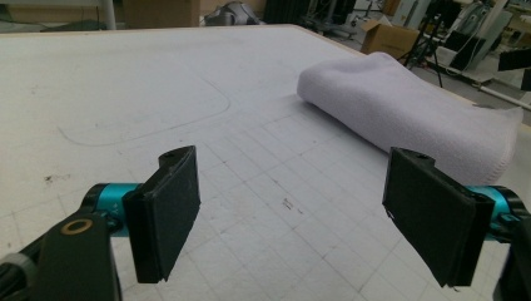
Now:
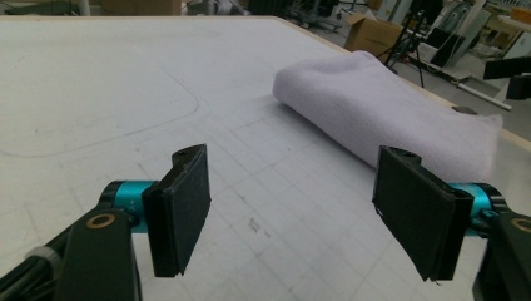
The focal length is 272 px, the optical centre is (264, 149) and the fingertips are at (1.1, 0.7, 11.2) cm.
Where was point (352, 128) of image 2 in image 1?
[373, 121]
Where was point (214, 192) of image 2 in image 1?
[250, 177]
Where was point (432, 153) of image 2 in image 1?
[451, 141]
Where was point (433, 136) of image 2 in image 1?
[453, 125]
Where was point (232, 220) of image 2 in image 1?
[268, 199]
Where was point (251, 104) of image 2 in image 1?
[277, 103]
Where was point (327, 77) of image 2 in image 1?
[348, 75]
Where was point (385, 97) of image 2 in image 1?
[404, 93]
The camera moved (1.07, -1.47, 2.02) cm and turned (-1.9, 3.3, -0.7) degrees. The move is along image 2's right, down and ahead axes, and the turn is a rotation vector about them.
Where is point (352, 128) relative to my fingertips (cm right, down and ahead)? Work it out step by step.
Same point in image 1: (373, 121)
Lens distortion: small
Corrected for the turn = (373, 121) rotated by (1.9, -3.3, 0.7) degrees = (356, 114)
Shift in y = 114 − 128 = -14 px
Pixels from centre = 114 − 149 = -35 px
Depth = (focal length × move down − pixels from centre × move ahead) / shift = (272 × (-1.47) − (-35) × 2.02) / (-14) = (-399.84 − (-70.7)) / (-14) = -329.14 / (-14) = 23.5 cm
Right of the camera = (x − centre x) × depth / focal length = (352 − 264) × 23.5 / 272 = 7.6 cm
Down from the camera = (y − centre y) × depth / focal length = (128 − 149) × 23.5 / 272 = -1.8 cm
From the fingertips = (right, down, depth) − fingertips = (7.6, -1.8, 23.5) − (1.1, 0.7, 11.2) = (6.5, -2.5, 12.3) cm
Is that point where the fingertips would close? no
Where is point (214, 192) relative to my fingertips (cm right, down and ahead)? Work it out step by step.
Same point in image 1: (250, 177)
Lens distortion: small
Corrected for the turn = (250, 177) rotated by (1.9, -3.3, 0.7) degrees = (234, 168)
Shift in y = 168 − 192 = -24 px
Pixels from centre = 168 − 149 = 19 px
Depth = (focal length × move down − pixels from centre × move ahead) / shift = (272 × (-1.47) − 19 × 2.02) / (-24) = (-399.84 − 38.38) / (-24) = -438.22 / (-24) = 18.3 cm
Right of the camera = (x − centre x) × depth / focal length = (214 − 264) × 18.3 / 272 = -3.4 cm
Down from the camera = (y − centre y) × depth / focal length = (192 − 149) × 18.3 / 272 = 2.9 cm
From the fingertips = (right, down, depth) − fingertips = (-3.4, 2.9, 18.3) − (1.1, 0.7, 11.2) = (-4.5, 2.2, 7.1) cm
Is that point where the fingertips would close? no
